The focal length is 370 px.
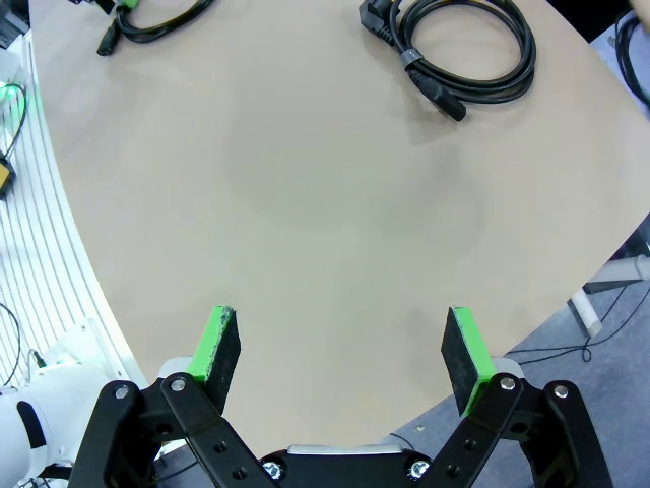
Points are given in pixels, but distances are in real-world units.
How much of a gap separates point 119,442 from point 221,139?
303 mm

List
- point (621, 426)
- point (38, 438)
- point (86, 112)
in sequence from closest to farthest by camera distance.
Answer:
1. point (38, 438)
2. point (86, 112)
3. point (621, 426)

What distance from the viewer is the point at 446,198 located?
0.986 feet

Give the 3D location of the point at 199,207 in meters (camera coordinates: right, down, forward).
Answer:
(-0.118, -0.040, 0.326)

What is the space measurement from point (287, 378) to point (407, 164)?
0.211 meters

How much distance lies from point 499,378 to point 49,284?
26.38 inches

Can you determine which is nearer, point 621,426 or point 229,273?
point 229,273

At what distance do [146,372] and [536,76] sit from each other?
0.486 m

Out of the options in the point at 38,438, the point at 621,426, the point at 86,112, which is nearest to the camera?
the point at 38,438

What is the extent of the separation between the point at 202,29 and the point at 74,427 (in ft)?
1.698

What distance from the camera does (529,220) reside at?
0.290m

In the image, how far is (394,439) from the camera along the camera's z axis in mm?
1102

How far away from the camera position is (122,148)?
34.5 cm

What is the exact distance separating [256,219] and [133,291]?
0.476 feet

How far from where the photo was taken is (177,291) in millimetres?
320

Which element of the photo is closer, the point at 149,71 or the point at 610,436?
the point at 149,71

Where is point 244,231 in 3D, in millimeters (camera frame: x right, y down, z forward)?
(-72, -17, 318)

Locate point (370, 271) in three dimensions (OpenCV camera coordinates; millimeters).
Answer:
(36, 18, 302)

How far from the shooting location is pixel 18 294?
516mm

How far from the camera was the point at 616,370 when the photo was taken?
101.9cm

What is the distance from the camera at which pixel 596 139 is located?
0.287 metres

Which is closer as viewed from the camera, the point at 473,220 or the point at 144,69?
the point at 473,220

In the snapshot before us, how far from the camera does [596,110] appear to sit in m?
0.288
